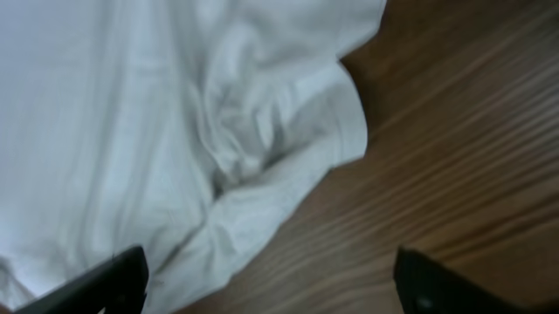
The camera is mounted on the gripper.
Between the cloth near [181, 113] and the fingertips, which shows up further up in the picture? the cloth near [181, 113]
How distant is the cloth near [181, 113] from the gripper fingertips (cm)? 19.8 cm
